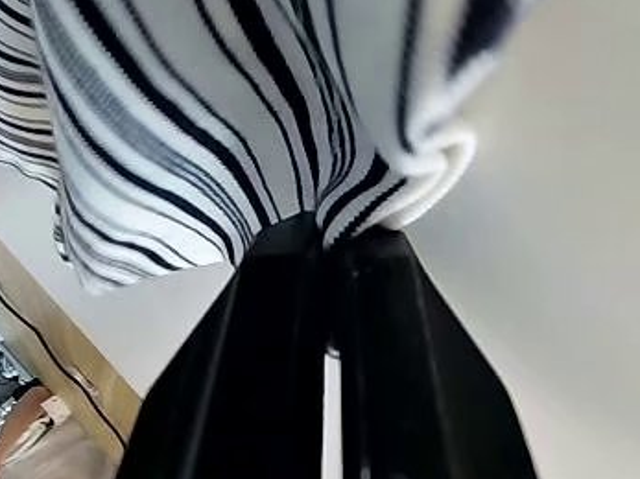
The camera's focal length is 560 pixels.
Find the distance between the spot at pixel (273, 58) and the camera. In inches, please. A rough figure will do.
Answer: Somewhere near 3 inches.
Camera distance of the spot at pixel (185, 144) (inches)? A rough figure will do.
Answer: The camera is 4 inches from the spot at pixel (185, 144).
Say whether the spot at pixel (262, 236) sits closer to the lens than the spot at pixel (190, 179) does.
Answer: Yes
Please report the distance between the lens and the spot at pixel (336, 87). In inches, please. A rough figure will do.
Answer: Around 3 inches.
Estimate depth: the spot at pixel (67, 56). In inches, please. A rough figure will do.
Answer: Roughly 4 inches from the viewpoint.
Could you estimate how far the spot at pixel (253, 96) is from the camera (inches)? A rough figure will do.
Answer: I'd estimate 4 inches.
